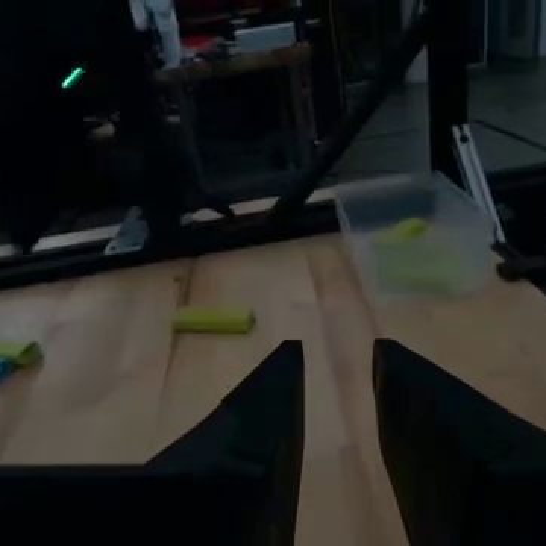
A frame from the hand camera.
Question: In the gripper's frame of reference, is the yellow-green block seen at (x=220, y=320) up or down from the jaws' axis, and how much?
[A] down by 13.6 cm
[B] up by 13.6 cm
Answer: [A]

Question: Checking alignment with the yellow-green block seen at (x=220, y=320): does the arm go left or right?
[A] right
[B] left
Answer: [B]

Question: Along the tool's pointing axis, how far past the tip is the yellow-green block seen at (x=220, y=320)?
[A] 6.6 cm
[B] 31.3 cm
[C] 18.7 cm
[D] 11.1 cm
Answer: [B]

